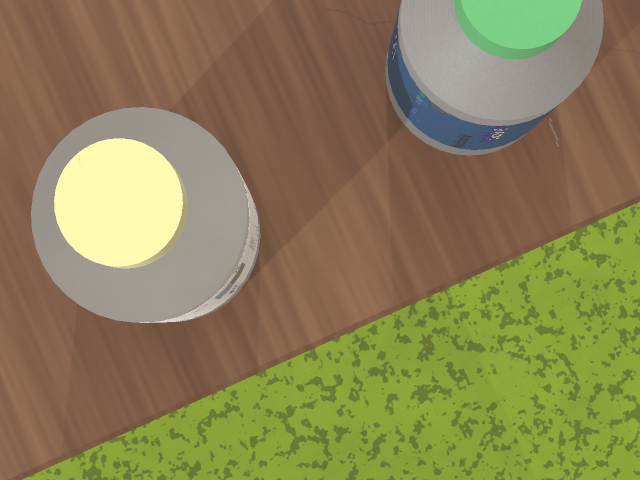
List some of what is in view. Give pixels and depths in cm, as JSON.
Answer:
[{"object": "bottle", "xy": [144, 218], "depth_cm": 31.6}]

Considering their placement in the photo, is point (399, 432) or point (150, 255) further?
point (399, 432)

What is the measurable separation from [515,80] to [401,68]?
44mm

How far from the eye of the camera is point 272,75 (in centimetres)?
44.0

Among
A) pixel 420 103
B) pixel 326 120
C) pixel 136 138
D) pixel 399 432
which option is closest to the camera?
pixel 136 138

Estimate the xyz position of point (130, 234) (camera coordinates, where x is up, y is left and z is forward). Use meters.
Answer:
(0.001, 0.044, 0.316)

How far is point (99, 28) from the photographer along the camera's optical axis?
44.1 cm

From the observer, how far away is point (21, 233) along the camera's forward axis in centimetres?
43.7

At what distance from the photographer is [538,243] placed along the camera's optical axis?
0.438 metres

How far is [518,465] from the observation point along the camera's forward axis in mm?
1103

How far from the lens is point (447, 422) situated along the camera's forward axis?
110.5cm

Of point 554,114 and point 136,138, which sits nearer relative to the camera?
point 136,138

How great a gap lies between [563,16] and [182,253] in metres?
0.109

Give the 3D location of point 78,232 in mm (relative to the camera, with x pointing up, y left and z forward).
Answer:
(2, 56, 316)

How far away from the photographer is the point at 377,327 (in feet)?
3.640

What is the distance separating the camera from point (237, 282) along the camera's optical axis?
401 mm

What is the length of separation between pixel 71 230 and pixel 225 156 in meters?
0.053

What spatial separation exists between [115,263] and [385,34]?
16.0cm
